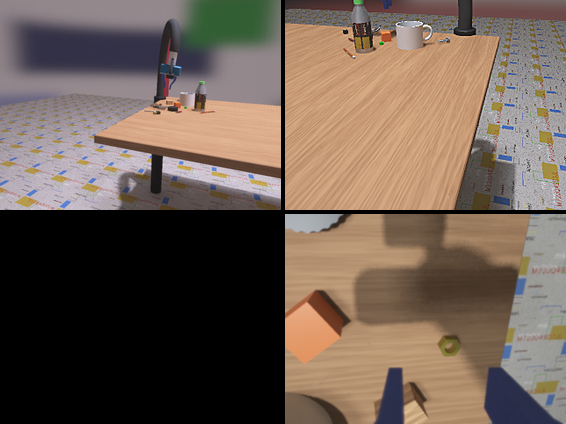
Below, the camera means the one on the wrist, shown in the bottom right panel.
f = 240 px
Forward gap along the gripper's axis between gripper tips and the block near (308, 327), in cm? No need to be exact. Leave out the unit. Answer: 7
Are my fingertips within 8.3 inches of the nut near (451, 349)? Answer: Yes
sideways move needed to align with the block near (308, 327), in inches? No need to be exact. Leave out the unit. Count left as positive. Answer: 3
